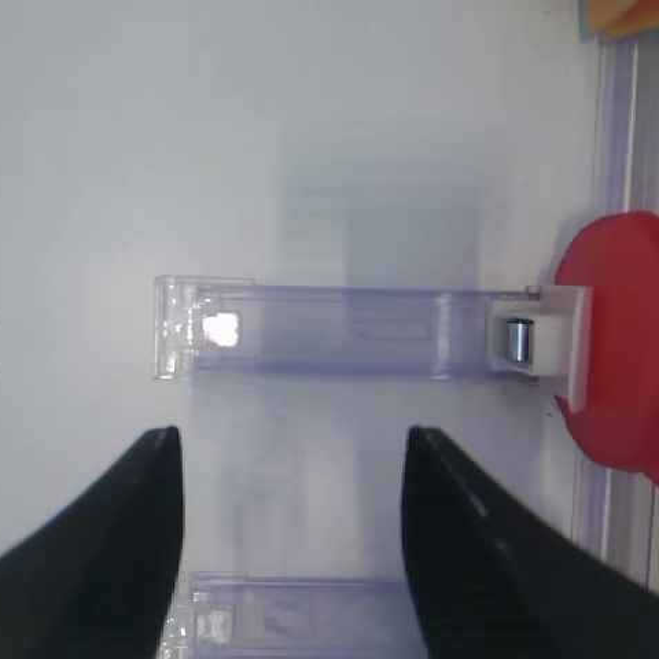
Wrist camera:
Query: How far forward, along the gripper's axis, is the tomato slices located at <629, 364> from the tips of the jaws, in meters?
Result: 0.071
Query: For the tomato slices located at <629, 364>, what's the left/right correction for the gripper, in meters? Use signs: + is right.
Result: 0.097
